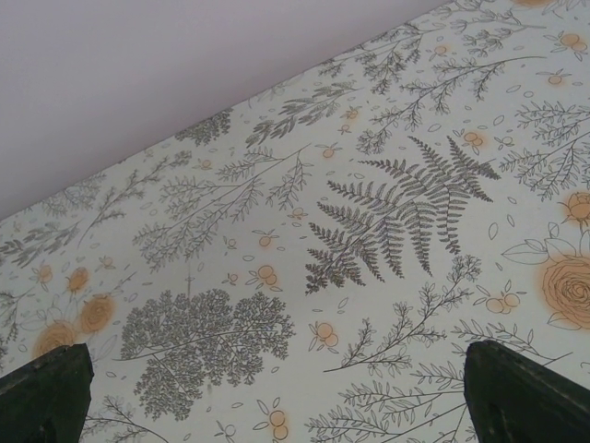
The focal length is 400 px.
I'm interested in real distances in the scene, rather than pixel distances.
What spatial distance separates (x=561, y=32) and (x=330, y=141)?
19.9 cm

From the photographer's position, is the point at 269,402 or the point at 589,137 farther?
the point at 589,137

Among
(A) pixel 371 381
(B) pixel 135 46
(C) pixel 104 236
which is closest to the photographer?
(A) pixel 371 381

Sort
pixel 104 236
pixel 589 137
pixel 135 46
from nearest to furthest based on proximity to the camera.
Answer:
pixel 589 137
pixel 135 46
pixel 104 236

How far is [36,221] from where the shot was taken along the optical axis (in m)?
0.359

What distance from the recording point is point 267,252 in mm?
297

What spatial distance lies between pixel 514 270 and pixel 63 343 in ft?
1.072

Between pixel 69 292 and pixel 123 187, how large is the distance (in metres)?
0.101

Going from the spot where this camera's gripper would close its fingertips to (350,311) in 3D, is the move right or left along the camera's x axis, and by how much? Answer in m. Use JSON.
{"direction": "right", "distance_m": 0.041}

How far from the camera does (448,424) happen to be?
22.7cm

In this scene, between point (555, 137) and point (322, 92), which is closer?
point (555, 137)

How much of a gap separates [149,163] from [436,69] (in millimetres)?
262

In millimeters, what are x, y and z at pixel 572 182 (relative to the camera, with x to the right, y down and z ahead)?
(181, -26, 273)

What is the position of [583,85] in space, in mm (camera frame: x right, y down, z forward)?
(209, -99, 302)

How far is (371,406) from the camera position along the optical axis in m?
0.239

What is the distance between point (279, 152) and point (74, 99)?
0.180 meters

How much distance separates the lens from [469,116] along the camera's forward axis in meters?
0.310

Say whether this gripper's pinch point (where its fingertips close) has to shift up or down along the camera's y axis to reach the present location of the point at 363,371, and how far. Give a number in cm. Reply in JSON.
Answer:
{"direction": "down", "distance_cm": 5.8}

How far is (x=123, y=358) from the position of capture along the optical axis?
283 mm

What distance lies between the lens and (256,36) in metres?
0.341

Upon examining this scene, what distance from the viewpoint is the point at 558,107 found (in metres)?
0.298

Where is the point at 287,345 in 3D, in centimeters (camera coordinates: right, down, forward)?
(-0.6, 8.2, 26.4)

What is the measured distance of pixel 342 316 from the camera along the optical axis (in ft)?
0.870

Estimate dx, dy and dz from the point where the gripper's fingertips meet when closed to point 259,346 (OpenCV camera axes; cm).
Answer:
(-2.0, 5.0, 17.2)

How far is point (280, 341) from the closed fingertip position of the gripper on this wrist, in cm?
17.7

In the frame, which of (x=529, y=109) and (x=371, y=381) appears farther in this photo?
(x=529, y=109)

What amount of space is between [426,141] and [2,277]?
14.97 inches
